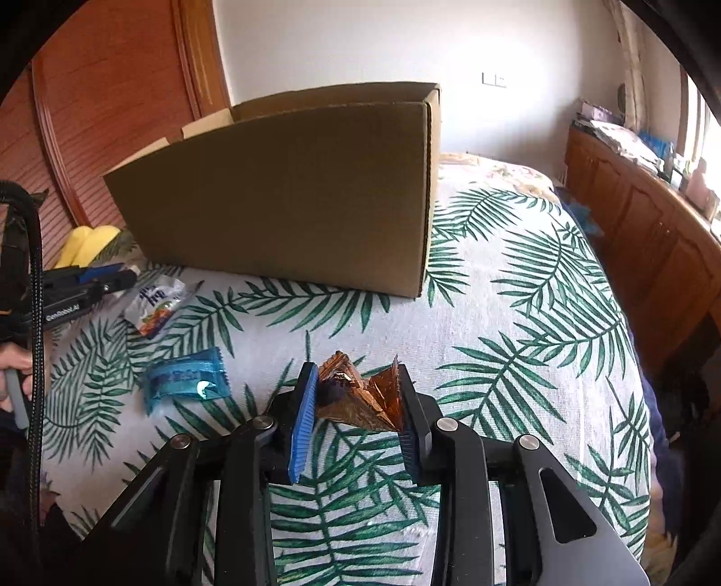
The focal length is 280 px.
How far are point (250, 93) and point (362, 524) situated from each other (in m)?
2.360

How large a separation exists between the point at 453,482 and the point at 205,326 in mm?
187

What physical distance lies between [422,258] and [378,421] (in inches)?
3.72

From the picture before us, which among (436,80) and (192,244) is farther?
(436,80)

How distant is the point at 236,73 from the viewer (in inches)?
56.94

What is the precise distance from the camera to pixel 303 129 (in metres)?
0.112

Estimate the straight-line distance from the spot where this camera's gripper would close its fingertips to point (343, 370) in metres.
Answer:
0.023

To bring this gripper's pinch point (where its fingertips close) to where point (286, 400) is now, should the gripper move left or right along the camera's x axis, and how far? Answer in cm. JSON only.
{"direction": "left", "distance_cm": 2.4}

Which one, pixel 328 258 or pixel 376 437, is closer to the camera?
pixel 376 437

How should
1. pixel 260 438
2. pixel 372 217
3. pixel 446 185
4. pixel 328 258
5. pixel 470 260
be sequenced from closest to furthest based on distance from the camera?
1. pixel 260 438
2. pixel 372 217
3. pixel 328 258
4. pixel 470 260
5. pixel 446 185

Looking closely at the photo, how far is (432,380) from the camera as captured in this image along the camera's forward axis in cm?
13.9

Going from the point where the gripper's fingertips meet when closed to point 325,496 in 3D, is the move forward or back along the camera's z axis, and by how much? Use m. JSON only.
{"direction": "back", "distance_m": 0.027}

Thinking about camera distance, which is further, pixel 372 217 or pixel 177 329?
pixel 177 329

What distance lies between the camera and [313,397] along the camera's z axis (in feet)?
0.337

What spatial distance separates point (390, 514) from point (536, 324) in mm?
142

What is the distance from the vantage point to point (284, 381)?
14.8cm

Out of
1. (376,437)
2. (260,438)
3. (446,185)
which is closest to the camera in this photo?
(260,438)

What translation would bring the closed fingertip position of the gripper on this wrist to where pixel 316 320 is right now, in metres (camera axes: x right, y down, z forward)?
(-0.024, -0.022, 0.047)

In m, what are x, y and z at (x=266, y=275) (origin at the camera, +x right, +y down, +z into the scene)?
(-0.067, -0.018, 0.208)

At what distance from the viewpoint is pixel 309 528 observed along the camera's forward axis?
9.1 centimetres

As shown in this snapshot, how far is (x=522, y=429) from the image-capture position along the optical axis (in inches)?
4.35

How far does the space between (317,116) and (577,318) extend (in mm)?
207

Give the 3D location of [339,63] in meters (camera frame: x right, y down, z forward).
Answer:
(-0.089, -1.549, 1.339)

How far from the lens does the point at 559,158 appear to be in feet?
4.505

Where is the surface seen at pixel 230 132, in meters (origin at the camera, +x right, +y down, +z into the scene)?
(-0.066, -0.089, 0.120)

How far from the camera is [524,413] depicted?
0.382 ft

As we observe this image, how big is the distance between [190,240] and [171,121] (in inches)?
41.49
